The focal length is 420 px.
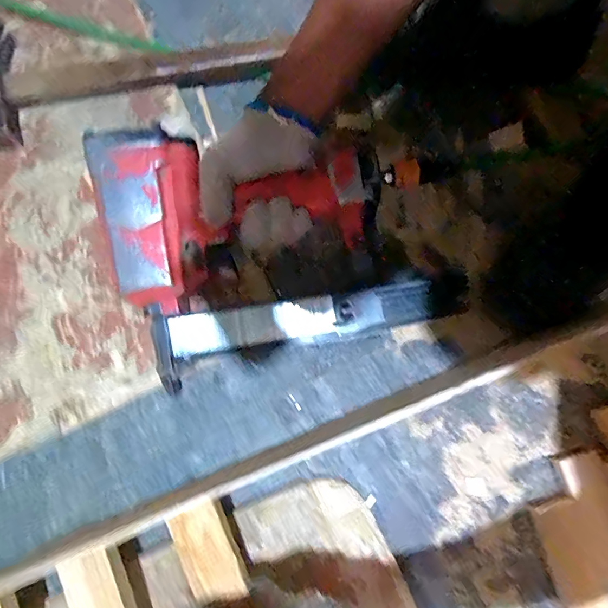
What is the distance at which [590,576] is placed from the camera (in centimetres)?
37.3

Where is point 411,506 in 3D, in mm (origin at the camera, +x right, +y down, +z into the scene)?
(100, 189, 392)

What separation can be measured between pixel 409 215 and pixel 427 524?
30.8 centimetres

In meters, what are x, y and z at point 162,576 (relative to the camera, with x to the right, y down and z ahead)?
(-0.122, 0.235, 0.361)

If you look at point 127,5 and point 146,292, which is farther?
point 127,5

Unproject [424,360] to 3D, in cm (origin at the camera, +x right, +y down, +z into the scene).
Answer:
(12.2, 5.7, 42.5)

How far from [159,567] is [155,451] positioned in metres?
0.096

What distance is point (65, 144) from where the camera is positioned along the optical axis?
45.7 cm

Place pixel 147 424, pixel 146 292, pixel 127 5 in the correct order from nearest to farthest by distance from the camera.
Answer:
pixel 146 292
pixel 147 424
pixel 127 5

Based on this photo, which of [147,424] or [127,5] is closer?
[147,424]

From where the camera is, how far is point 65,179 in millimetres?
458

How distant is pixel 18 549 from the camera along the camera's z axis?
14.84 inches

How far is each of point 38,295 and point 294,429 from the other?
287 mm

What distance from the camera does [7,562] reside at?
1.223 ft

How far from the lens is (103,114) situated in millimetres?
461

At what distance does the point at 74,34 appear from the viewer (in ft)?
1.609

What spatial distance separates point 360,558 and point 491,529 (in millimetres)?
127

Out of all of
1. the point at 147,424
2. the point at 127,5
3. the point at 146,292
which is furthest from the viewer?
the point at 127,5

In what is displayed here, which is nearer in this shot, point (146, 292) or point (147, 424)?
point (146, 292)

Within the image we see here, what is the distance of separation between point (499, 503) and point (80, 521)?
0.387 metres

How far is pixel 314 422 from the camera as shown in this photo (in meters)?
0.407

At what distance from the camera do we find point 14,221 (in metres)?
0.440

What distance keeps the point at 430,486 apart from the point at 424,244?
24.6 centimetres
